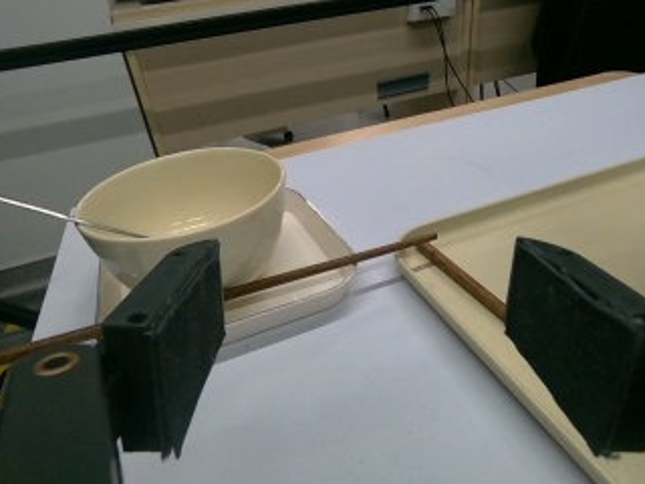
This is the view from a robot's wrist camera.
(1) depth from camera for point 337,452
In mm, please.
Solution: ~179 mm
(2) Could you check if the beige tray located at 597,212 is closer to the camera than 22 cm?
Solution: nope
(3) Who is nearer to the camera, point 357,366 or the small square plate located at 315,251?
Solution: point 357,366
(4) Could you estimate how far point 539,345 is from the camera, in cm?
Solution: ~9.2 cm
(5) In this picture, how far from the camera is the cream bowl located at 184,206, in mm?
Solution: ~303 mm
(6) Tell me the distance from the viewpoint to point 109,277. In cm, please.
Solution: ~28.3 cm
